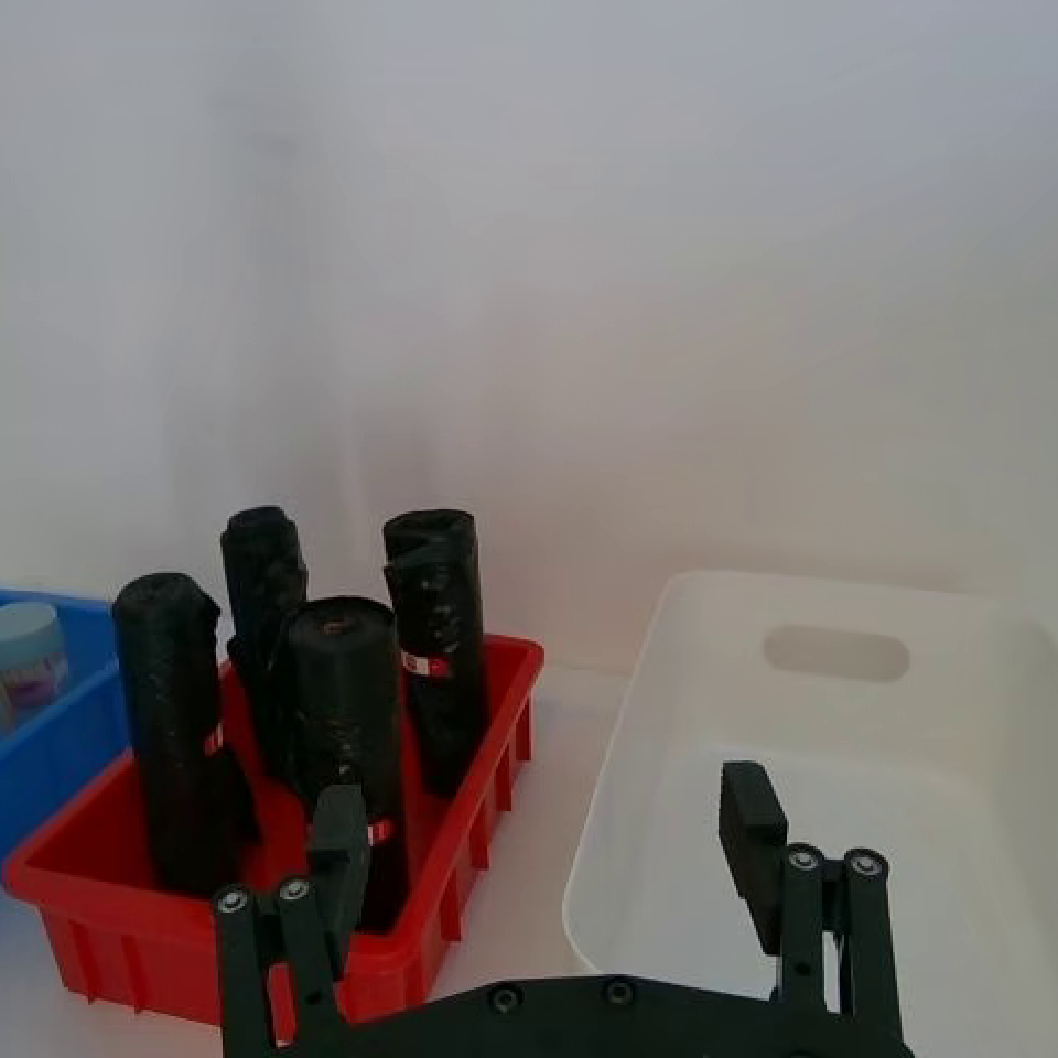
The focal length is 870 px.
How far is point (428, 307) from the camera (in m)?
0.555
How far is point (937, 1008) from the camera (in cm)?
35.7
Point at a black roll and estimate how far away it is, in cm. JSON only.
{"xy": [197, 792], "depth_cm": 38.9}
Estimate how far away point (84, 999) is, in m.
0.372
